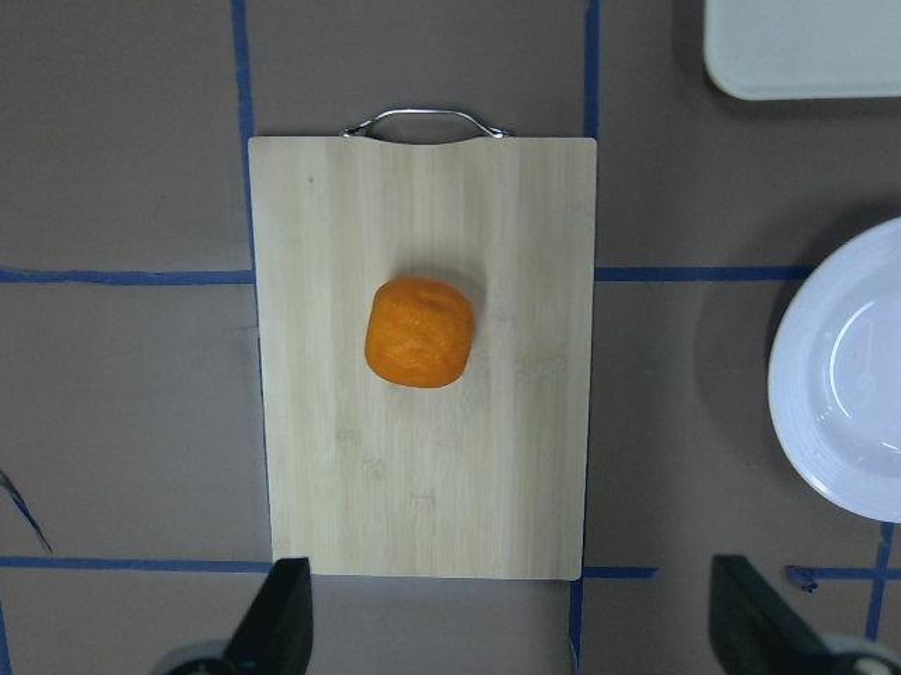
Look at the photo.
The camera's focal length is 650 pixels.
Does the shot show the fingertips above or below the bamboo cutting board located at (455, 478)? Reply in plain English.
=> In the shot, the fingertips are below the bamboo cutting board located at (455, 478).
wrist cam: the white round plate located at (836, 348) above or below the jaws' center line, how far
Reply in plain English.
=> Roughly 0.9 inches up.
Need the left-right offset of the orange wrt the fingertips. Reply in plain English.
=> Looks like 1.3 inches to the left.
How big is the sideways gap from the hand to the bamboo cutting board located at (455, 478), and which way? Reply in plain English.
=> About 0.5 inches to the left.
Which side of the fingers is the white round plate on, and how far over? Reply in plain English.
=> About 9.7 inches to the right.
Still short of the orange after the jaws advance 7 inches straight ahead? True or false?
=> True
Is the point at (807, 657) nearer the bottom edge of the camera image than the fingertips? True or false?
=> True.
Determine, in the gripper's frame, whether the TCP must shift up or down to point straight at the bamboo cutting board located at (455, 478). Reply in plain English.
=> The gripper should go down.
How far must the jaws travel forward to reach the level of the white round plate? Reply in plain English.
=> Roughly 11.2 inches ahead of the tips.
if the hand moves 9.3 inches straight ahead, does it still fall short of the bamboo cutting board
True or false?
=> True
